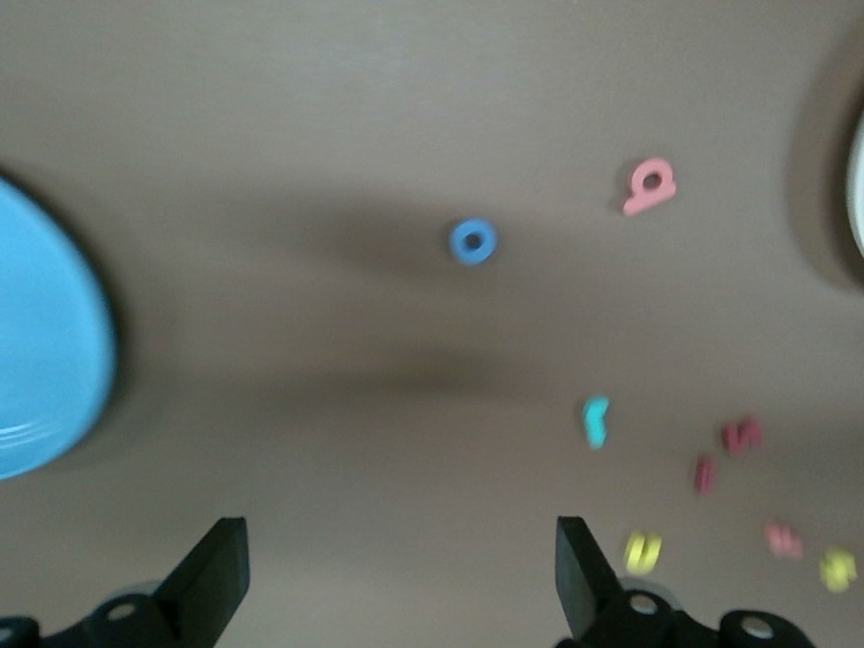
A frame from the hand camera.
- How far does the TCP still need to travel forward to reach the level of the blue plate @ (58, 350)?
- Roughly 137 millimetres.
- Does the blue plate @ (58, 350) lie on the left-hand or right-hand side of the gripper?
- Looks like left.
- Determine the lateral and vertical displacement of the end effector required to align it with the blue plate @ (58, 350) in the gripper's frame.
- Move the gripper 207 millimetres left and 39 millimetres up.
